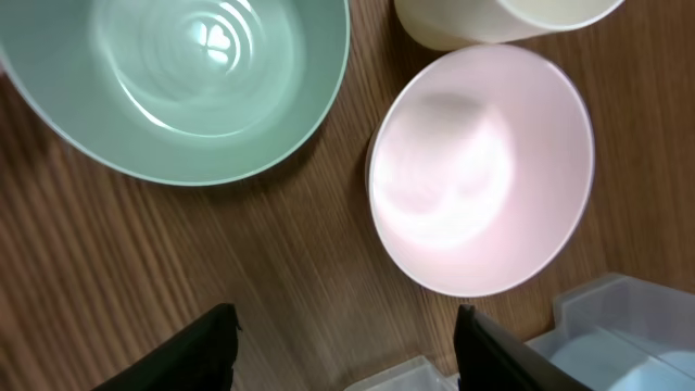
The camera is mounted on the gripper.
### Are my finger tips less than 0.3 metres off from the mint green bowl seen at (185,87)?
Yes.

